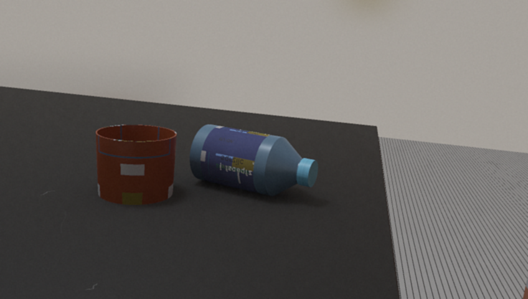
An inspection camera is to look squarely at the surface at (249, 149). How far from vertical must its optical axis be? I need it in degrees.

52

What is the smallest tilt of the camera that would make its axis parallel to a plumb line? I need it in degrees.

76

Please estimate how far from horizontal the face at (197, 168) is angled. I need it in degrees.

69

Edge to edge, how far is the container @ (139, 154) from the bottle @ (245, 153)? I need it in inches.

0.9

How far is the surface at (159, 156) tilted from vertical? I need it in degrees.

2

